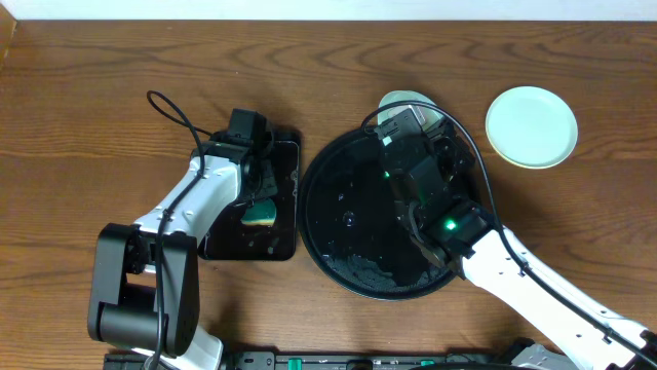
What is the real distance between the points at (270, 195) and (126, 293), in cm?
37.5
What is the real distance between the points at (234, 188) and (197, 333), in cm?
19.1
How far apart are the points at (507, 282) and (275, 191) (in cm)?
44.1
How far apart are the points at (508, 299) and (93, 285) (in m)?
0.43
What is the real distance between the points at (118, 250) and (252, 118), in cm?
31.9
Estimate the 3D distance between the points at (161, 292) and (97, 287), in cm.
6.5
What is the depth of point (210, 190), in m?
0.56
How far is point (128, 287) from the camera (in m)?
0.48
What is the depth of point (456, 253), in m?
0.53
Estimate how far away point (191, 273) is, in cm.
46.7
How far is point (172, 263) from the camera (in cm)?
44.9
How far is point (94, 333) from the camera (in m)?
0.46
